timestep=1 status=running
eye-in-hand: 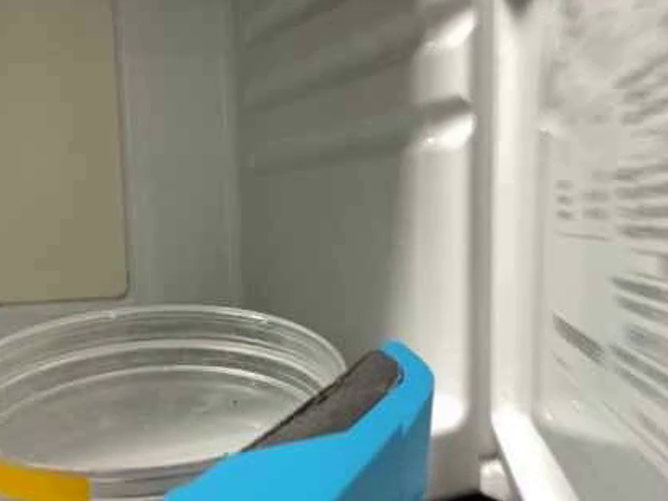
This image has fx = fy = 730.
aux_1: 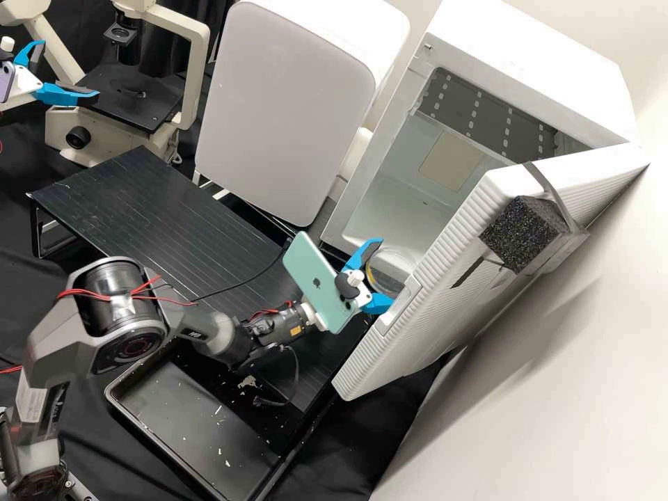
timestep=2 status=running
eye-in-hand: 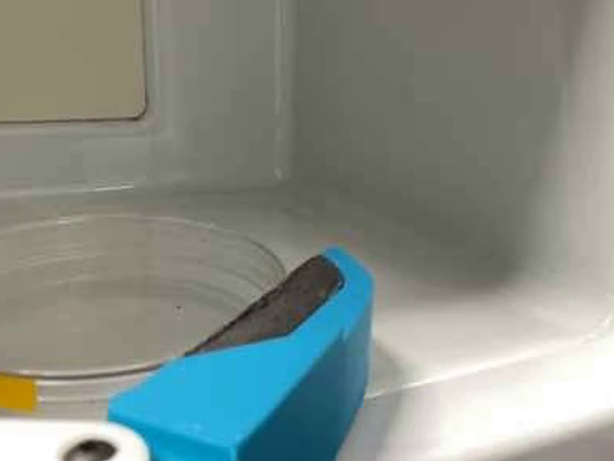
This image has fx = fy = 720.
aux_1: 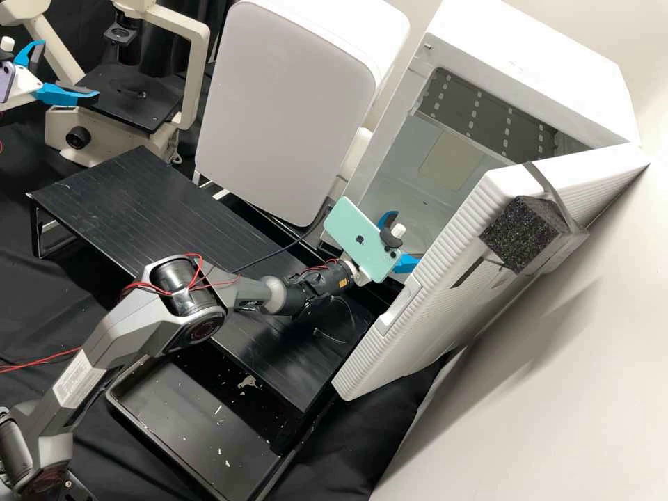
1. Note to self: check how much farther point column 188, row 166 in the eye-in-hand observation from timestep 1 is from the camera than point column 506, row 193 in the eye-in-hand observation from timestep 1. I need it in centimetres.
23.8 centimetres
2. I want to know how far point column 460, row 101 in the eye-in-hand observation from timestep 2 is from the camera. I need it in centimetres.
27.6 centimetres
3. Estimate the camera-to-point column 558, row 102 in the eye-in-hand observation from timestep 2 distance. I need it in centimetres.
23.0 centimetres
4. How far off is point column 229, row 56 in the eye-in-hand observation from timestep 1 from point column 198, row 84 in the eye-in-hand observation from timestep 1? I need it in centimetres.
3.0 centimetres
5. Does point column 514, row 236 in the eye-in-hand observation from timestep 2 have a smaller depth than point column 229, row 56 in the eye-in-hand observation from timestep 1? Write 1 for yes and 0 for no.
1
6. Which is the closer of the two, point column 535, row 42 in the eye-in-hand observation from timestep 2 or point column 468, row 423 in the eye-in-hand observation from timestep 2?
point column 468, row 423 in the eye-in-hand observation from timestep 2
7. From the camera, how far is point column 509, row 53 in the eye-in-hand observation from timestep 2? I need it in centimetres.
24.7 centimetres
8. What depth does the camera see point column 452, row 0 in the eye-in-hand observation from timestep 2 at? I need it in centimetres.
27.2 centimetres
